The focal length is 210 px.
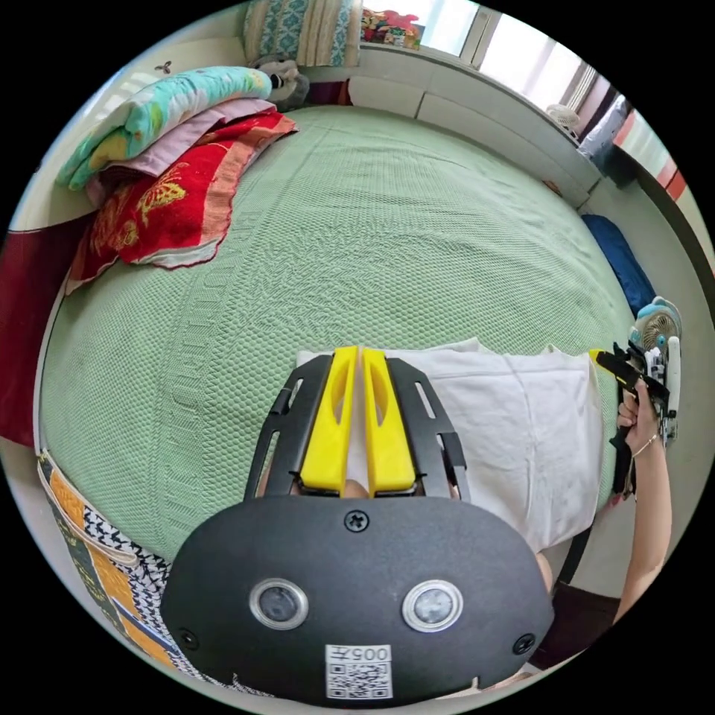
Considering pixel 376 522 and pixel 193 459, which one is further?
pixel 193 459

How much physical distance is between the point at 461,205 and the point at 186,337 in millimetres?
575

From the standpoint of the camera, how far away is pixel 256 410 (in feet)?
0.68

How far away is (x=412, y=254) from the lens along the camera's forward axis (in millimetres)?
288

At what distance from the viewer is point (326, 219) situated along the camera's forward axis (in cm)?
29.8

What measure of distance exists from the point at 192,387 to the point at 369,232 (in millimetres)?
333

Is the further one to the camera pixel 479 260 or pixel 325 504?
pixel 479 260

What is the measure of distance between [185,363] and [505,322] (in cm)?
46.1

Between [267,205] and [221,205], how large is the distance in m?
0.09

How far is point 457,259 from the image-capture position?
0.30 metres

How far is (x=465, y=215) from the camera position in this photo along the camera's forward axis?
349mm

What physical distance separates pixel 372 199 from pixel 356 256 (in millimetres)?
163

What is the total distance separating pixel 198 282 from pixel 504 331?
46.7 centimetres

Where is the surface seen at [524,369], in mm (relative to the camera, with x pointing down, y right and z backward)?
(10, 246, -262)

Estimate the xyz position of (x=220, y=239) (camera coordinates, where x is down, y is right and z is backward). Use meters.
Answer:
(-0.202, -0.234, -0.263)

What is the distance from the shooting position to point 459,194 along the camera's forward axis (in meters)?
0.38

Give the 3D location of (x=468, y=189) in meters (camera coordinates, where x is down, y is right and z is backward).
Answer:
(-0.466, 0.285, -0.407)

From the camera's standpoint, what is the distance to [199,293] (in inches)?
9.20

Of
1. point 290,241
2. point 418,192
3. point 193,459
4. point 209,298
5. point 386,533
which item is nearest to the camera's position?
point 386,533

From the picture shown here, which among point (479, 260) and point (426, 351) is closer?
point (426, 351)

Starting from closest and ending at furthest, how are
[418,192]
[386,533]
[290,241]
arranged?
[386,533]
[290,241]
[418,192]

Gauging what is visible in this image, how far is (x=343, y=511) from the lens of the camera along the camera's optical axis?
49 mm

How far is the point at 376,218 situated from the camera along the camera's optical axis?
0.31m
